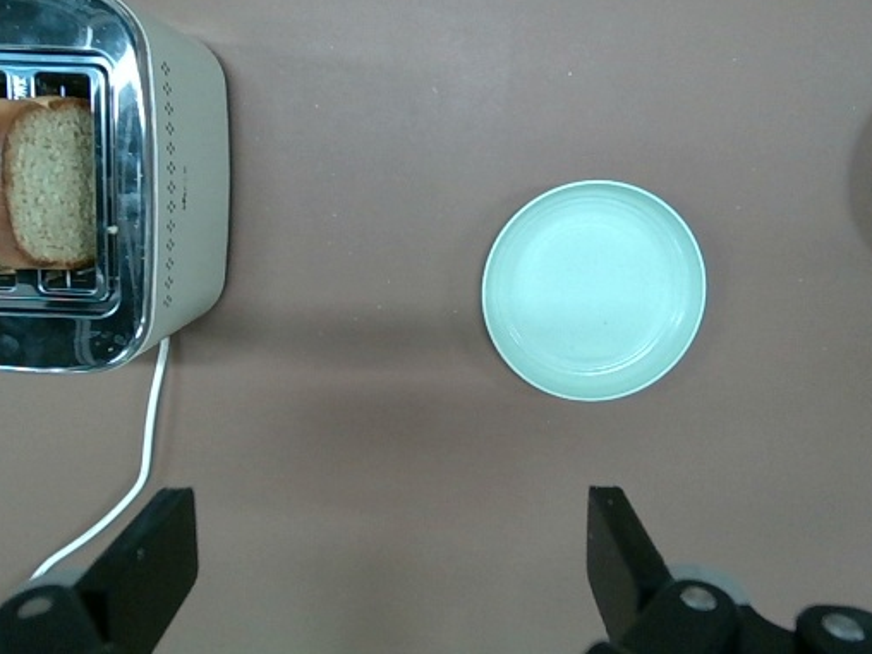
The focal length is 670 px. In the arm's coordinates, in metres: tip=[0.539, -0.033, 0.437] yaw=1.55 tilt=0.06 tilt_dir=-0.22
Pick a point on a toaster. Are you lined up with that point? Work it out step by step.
Toaster: pixel (16, 36)
Spot straight below the gripper: (431, 244)
Error right in the image ≈ -0.247 m
Error up in the image ≈ 0.159 m
Image right, in the arm's axes = (cos(yaw), sin(yaw)) = (cos(1.55), sin(1.55)) = (0.021, 1.000)
Image up, in the arm's axes = (-sin(yaw), cos(yaw)) = (-1.000, 0.021)
Move = error right · image right + error up · image up = -0.247 · (0.021, 1.000) + 0.159 · (-1.000, 0.021) = (-0.164, -0.244) m
Goal = tip + move = (0.539, -0.033) + (-0.164, -0.244) = (0.375, -0.277) m
Distance to move = √((-0.164)² + (-0.244)²) = 0.294 m
Lined up (within 0.02 m)? 0.294 ≥ 0.02, so no
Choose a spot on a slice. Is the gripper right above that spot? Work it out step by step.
Slice: pixel (31, 169)
Spot straight below the gripper: (431, 244)
Error right in the image ≈ -0.230 m
Error up in the image ≈ 0.079 m
Image right, in the arm's axes = (cos(yaw), sin(yaw)) = (cos(1.55), sin(1.55)) = (0.021, 1.000)
Image up, in the arm's axes = (-sin(yaw), cos(yaw)) = (-1.000, 0.021)
Move = error right · image right + error up · image up = -0.230 · (0.021, 1.000) + 0.079 · (-1.000, 0.021) = (-0.084, -0.228) m
Goal = tip + move = (0.539, -0.033) + (-0.084, -0.228) = (0.455, -0.261) m
Distance to move = √((-0.084)² + (-0.228)²) = 0.243 m
Lined up (within 0.02 m)? 0.243 ≥ 0.02, so no
